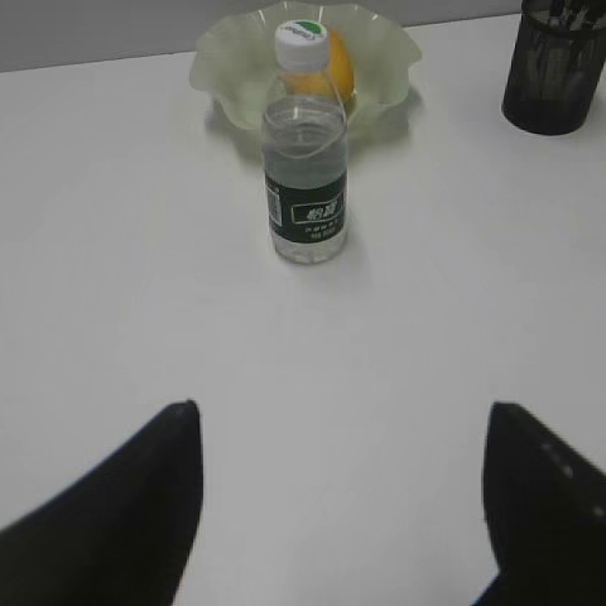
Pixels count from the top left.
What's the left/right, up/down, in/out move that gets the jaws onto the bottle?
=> Left 1.9 centimeters, up 2.7 centimeters, forward 29.9 centimeters.
